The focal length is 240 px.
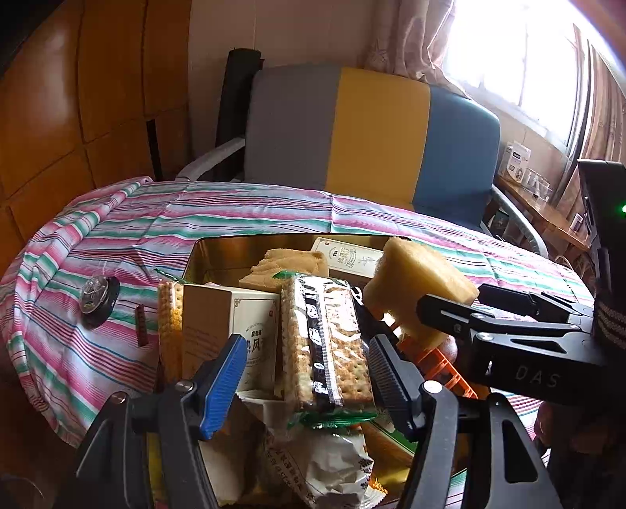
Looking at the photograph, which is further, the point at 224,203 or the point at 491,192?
the point at 491,192

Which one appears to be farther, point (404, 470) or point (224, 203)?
point (224, 203)

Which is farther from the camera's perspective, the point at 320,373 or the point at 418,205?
the point at 418,205

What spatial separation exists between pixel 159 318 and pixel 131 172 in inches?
41.68

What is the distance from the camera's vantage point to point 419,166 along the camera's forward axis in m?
0.88

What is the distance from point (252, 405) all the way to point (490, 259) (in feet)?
1.59

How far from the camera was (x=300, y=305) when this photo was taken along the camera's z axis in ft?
0.48

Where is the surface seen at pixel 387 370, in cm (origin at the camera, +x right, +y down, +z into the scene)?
(3.0, 4.6, 8.5)

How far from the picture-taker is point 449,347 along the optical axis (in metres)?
0.18

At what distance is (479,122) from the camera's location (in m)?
0.75

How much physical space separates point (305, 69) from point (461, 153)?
0.73 m

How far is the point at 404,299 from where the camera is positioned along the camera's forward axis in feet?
0.57

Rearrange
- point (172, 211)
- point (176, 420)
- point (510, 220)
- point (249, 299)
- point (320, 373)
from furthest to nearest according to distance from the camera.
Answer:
1. point (510, 220)
2. point (172, 211)
3. point (249, 299)
4. point (320, 373)
5. point (176, 420)

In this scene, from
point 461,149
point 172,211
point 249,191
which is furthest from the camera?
point 461,149

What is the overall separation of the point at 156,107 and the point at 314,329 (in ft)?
4.32

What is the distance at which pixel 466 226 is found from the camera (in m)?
0.91

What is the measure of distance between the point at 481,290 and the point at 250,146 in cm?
102.9

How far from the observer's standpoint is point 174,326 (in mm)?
156

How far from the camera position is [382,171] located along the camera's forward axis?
918mm

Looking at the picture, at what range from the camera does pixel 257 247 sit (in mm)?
285

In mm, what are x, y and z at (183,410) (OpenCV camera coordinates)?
(-41, 48, 57)

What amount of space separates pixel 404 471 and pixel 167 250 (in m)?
0.41

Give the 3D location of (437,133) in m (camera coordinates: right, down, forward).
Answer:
(0.503, -0.502, 0.804)
